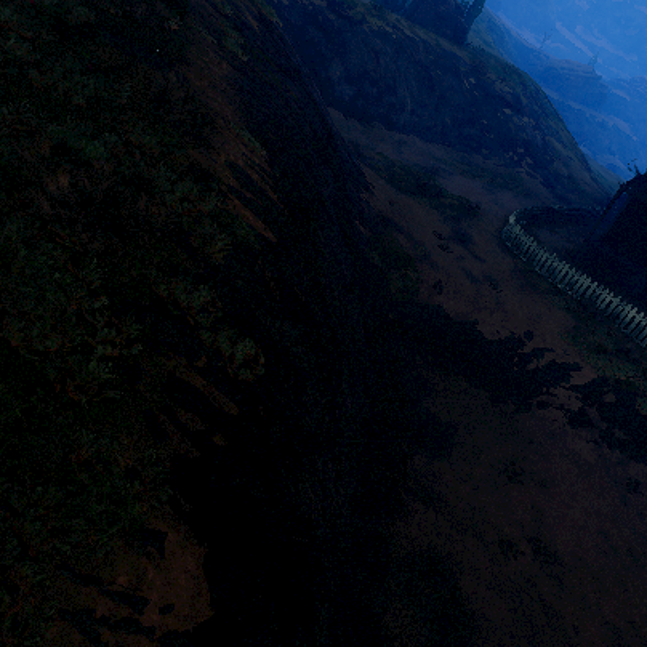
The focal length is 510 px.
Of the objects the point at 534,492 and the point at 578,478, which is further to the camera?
the point at 578,478

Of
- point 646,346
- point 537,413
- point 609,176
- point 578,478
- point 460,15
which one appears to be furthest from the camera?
point 609,176

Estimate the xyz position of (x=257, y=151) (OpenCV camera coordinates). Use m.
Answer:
(-1.17, -3.11, 9.74)

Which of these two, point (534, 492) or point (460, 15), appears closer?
point (534, 492)

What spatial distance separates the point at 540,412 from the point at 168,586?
536 inches

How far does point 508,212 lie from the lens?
2727cm

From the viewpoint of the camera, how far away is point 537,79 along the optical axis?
7876cm

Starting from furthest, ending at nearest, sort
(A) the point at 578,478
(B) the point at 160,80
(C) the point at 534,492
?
(A) the point at 578,478, (C) the point at 534,492, (B) the point at 160,80

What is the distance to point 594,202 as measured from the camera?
37.9 metres

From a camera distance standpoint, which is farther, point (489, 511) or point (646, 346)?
point (646, 346)

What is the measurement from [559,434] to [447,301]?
5.33m

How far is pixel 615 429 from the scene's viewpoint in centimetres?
1521

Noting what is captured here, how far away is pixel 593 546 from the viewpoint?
11.7m

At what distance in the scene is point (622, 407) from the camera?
1550 cm

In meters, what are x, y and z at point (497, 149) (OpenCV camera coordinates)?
(12.31, -12.03, 36.03)

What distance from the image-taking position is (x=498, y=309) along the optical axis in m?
16.9

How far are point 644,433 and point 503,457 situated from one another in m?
5.62

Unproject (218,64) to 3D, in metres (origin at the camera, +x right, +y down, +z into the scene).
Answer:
(-2.26, -5.67, 11.98)

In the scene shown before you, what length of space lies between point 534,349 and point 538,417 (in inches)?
92.7

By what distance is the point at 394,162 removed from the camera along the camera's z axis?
87.8ft

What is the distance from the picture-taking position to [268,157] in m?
10.2

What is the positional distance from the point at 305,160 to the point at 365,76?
22.5 meters

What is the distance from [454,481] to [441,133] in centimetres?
2872
